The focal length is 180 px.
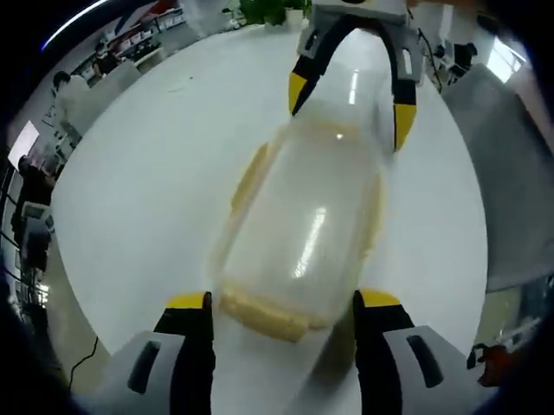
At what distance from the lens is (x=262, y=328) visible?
4.53 inches

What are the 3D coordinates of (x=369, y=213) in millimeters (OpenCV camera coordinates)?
(75, 5, 148)

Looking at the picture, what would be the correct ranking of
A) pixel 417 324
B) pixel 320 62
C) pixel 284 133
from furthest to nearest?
pixel 284 133
pixel 320 62
pixel 417 324

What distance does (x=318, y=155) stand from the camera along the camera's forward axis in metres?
0.178

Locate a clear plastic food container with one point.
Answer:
(303, 229)

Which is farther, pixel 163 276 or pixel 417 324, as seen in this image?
pixel 163 276

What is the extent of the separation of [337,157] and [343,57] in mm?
356

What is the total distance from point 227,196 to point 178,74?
0.496m

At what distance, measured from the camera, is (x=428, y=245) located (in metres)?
0.129

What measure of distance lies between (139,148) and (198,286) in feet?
0.817

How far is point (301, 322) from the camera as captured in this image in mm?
116

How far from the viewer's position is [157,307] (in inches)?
4.82

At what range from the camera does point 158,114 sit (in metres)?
0.261

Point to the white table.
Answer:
[138, 190]

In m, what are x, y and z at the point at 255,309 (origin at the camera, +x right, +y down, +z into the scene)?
(-0.020, 0.076, 0.122)

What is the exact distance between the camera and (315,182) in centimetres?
16.4

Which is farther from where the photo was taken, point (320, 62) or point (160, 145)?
point (160, 145)

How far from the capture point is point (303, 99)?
173mm

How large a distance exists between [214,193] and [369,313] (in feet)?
0.523
